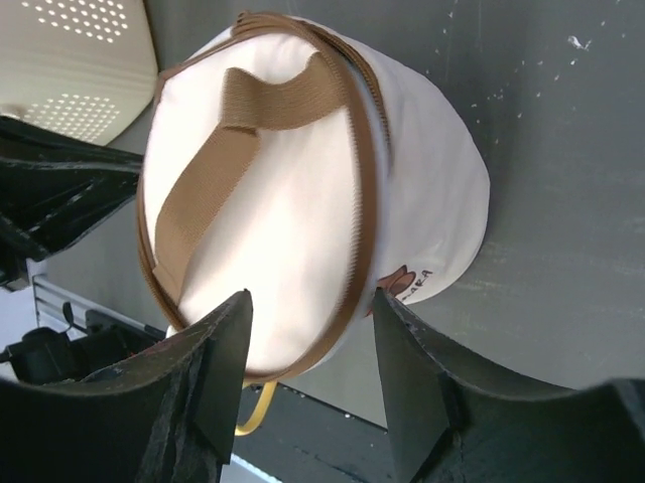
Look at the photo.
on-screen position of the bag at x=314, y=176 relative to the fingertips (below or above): Above.
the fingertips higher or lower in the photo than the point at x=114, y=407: Higher.
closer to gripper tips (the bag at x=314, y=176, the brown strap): The bag.
